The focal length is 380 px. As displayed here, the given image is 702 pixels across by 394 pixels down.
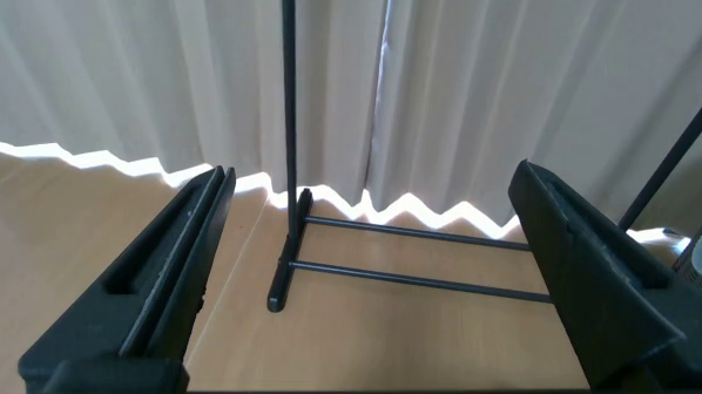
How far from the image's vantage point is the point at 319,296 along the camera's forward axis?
35.50 inches

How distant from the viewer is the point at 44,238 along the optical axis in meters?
0.983

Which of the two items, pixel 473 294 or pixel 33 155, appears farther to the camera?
pixel 33 155

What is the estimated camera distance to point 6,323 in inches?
32.16

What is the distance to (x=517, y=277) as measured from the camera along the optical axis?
97.9cm

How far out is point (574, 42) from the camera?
74.9 centimetres

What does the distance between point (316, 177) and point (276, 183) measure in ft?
0.387

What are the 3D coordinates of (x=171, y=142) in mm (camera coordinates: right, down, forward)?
(-518, -159, 1095)

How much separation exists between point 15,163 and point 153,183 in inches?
18.42

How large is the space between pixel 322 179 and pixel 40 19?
794mm

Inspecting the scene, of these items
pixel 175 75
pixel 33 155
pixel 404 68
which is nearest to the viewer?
pixel 404 68

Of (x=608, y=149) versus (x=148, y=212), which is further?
(x=148, y=212)

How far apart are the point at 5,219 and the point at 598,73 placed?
1521 millimetres

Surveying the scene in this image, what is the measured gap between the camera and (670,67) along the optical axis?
0.787 metres

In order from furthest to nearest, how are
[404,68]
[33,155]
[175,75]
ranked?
[33,155], [175,75], [404,68]

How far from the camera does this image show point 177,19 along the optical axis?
88.4 centimetres

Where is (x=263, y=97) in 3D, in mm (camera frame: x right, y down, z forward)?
(-227, -257, 984)

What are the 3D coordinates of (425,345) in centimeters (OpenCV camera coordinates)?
(15.8, 31.7, 82.6)

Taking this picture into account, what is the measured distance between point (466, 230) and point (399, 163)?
0.275m

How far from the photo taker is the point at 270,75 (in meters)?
0.924

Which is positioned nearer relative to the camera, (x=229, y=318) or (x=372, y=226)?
(x=229, y=318)

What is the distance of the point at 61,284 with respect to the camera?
0.885m

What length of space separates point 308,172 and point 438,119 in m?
0.400
